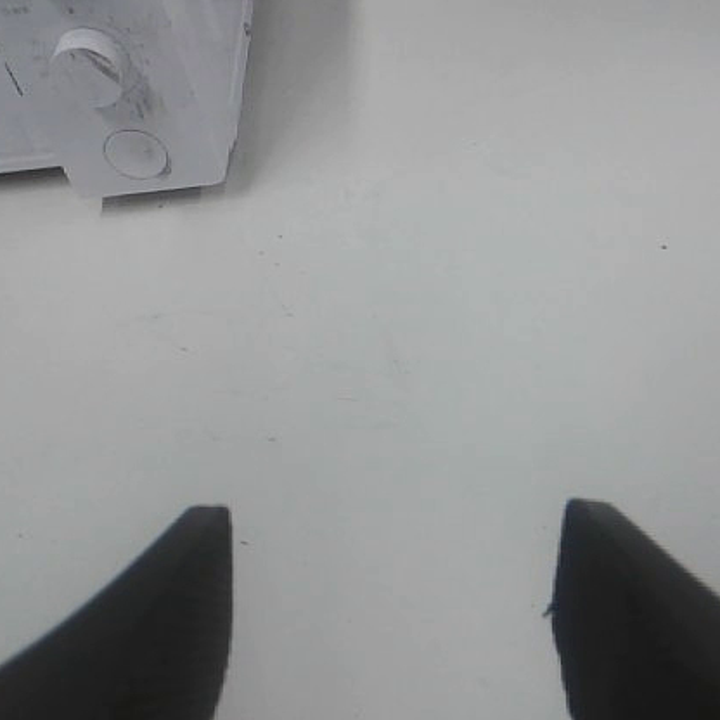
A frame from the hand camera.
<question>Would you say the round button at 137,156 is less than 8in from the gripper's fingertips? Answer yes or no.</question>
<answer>No</answer>
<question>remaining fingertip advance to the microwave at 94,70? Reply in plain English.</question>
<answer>For the fingertips to be even with the microwave at 94,70, the arm must advance 368mm.</answer>
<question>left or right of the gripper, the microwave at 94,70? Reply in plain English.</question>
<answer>To reach the microwave at 94,70, the hand has to go left.</answer>
